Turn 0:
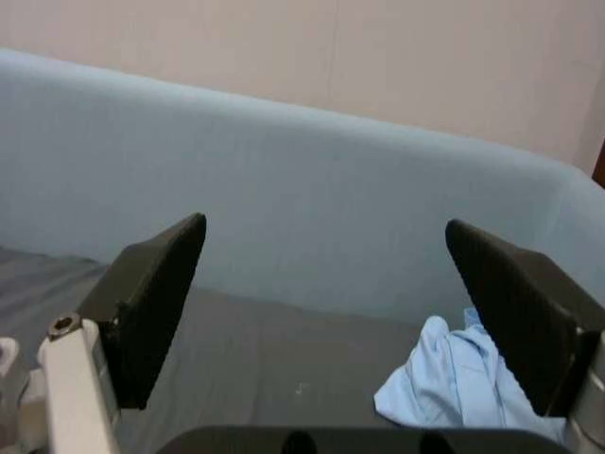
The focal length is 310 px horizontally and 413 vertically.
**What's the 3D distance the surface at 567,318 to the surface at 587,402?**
Around 15 millimetres.

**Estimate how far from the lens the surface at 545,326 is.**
Roughly 80 millimetres.

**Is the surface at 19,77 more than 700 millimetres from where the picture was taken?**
no

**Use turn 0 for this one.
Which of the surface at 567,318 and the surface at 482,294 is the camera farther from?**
That would be the surface at 482,294.

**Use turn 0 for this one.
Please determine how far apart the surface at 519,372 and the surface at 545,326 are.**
Roughly 16 millimetres in a straight line.

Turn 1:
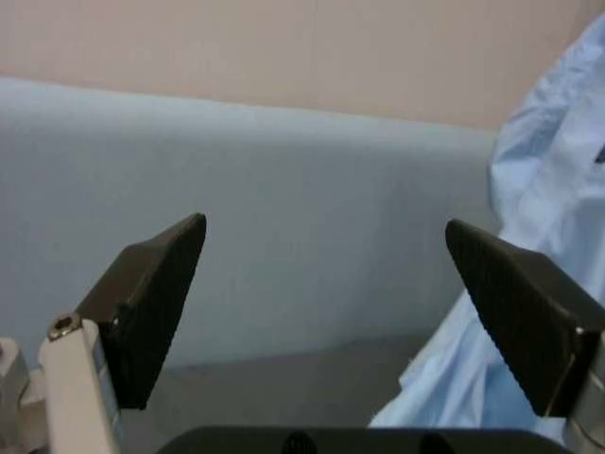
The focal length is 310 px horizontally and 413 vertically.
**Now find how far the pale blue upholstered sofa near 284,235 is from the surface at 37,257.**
Roughly 422 millimetres in a straight line.

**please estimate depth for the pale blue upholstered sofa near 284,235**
609 millimetres, roughly.

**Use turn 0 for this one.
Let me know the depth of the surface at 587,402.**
The surface at 587,402 sits about 72 millimetres away.

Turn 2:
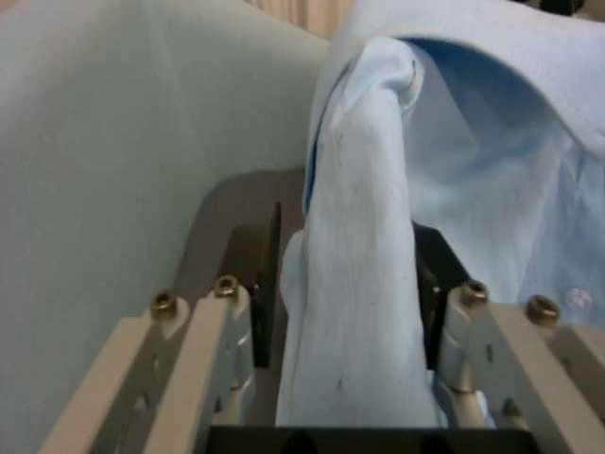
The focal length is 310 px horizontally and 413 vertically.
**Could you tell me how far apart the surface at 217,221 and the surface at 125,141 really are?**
231 millimetres or so.

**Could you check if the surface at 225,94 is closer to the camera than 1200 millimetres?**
yes

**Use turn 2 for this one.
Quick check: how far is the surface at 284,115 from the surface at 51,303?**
Approximately 463 millimetres.

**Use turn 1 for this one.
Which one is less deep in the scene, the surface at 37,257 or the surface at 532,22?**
The surface at 37,257 is nearer.

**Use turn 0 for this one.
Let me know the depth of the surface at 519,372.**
Somewhere near 90 millimetres.

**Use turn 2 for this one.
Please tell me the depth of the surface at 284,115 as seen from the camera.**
651 millimetres from the camera.

